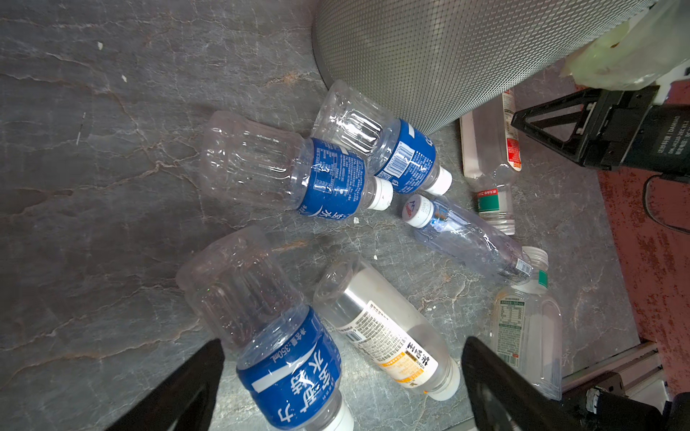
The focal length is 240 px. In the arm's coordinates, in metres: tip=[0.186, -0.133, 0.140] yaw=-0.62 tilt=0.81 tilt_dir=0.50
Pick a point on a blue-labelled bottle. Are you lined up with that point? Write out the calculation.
Blue-labelled bottle: pixel (288, 365)
Where the gripper would land, going straight down: (292, 323)
Error right in the picture ≈ -0.003 m
Error up in the picture ≈ -0.023 m
Picture right, in the arm's axes = (cos(yaw), sin(yaw)) = (cos(-0.62), sin(-0.62)) = (0.814, -0.581)
Picture up, in the arm's axes = (-sin(yaw), cos(yaw)) = (0.581, 0.814)
Move = error right × picture right + error up × picture up = -0.003 × (0.814, -0.581) + (-0.023) × (0.581, 0.814) = (-0.016, -0.017) m
New position = tip + move = (0.186, -0.133) + (-0.016, -0.017) = (0.170, -0.150) m
Length of the move = √((-0.016)² + (-0.017)²) = 0.023 m
Lined up (within 0.02 m)? 0.023 ≥ 0.02, so no
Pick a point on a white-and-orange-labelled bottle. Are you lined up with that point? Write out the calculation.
White-and-orange-labelled bottle: pixel (388, 343)
Where the gripper would land, going straight down: (292, 323)
Error right in the picture ≈ 0.080 m
Error up in the picture ≈ -0.021 m
Picture right, in the arm's axes = (cos(yaw), sin(yaw)) = (cos(-0.62), sin(-0.62)) = (0.814, -0.581)
Picture up, in the arm's axes = (-sin(yaw), cos(yaw)) = (0.581, 0.814)
Move = error right × picture right + error up × picture up = 0.080 × (0.814, -0.581) + (-0.021) × (0.581, 0.814) = (0.053, -0.064) m
New position = tip + move = (0.186, -0.133) + (0.053, -0.064) = (0.239, -0.197) m
Length of the move = √(0.053² + (-0.064)²) = 0.083 m
Lined up (within 0.02 m)? 0.083 ≥ 0.02, so no
